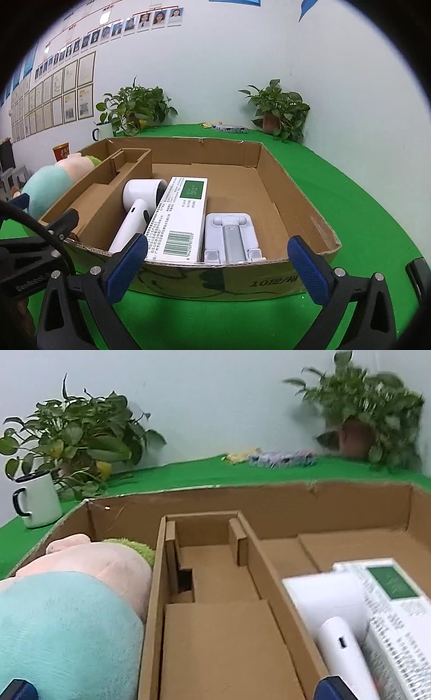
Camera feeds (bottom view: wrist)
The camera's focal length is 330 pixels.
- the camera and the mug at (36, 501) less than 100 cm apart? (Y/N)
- Y
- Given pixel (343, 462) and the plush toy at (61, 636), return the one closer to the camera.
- the plush toy at (61, 636)
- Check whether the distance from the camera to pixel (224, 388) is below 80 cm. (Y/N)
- N
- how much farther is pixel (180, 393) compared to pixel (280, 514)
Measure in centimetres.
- approximately 69.2 cm
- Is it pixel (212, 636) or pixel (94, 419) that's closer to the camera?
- pixel (212, 636)
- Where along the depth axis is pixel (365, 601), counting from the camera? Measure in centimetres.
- approximately 19.5 cm
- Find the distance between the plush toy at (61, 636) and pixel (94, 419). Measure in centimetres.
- approximately 91.8 cm
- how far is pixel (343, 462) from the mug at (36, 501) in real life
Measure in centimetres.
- approximately 87.4 cm
